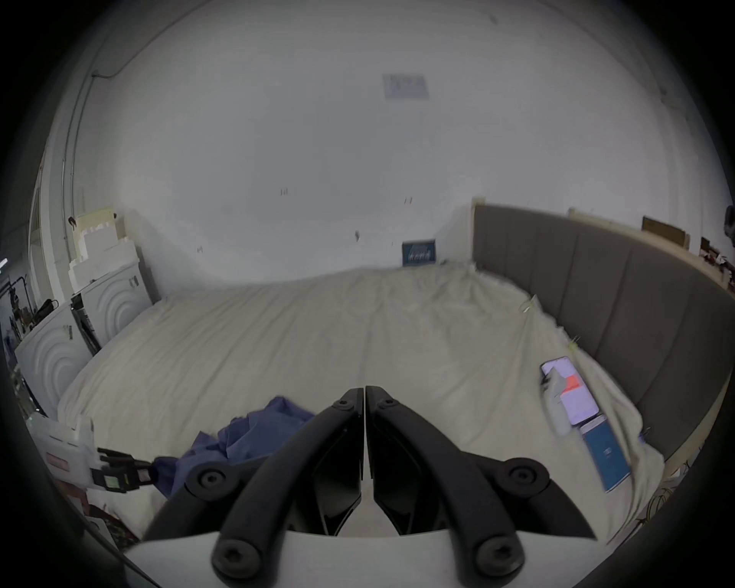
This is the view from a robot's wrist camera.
lens-to-point (x=427, y=173) distance (m):
0.947
lens-to-point (x=182, y=336) distance (m):
0.626
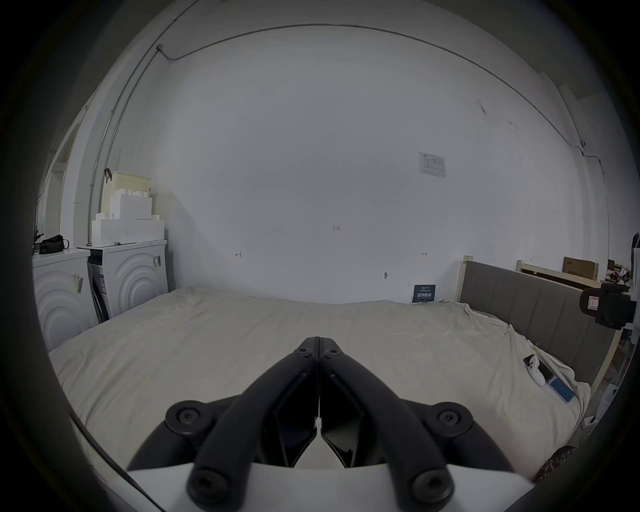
lens-to-point (x=258, y=198) distance (m):
1.155
lens-to-point (x=315, y=323) distance (m):
0.851
